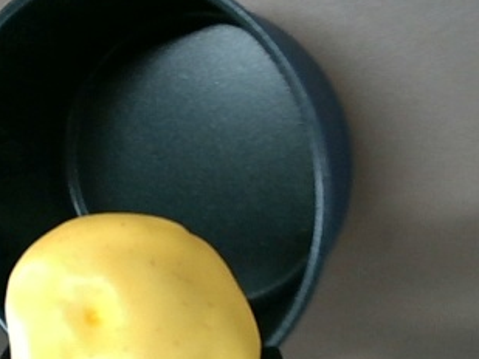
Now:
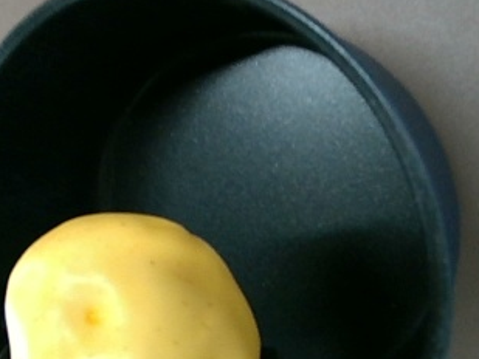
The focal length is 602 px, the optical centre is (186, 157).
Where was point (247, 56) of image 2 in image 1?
[191, 32]
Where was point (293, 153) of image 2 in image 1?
[228, 111]
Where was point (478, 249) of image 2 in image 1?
[367, 183]
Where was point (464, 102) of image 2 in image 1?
[357, 70]
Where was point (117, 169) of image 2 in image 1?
[82, 127]
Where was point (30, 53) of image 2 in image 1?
[17, 27]
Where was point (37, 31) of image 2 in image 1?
[25, 9]
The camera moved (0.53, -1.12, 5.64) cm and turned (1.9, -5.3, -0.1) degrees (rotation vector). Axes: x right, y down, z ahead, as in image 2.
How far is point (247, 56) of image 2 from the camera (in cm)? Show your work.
In image 1: (191, 32)
Lens distortion: small
With the camera's turn undone = (191, 32) rotated by (-1.9, 5.3, 0.1) degrees = (247, 52)
Parallax in y = 52 − 56 = -4 px, too small to triangulate
Depth by eye ≈ 24.4 cm
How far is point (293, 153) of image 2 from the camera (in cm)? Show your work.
In image 1: (228, 111)
Lens distortion: small
With the camera's turn undone = (228, 111) rotated by (-1.9, 5.3, 0.1) degrees = (284, 131)
Parallax in y = 131 − 153 = -22 px
Pixels from centre = 131 − 157 = -26 px
Depth = (focal length × move down − pixels from centre × move ahead) / parallax = (602 × (-1.12) − (-26) × 5.64) / (-22) = (-674.24 − (-146.64)) / (-22) = -527.6 / (-22) = 24.0 cm
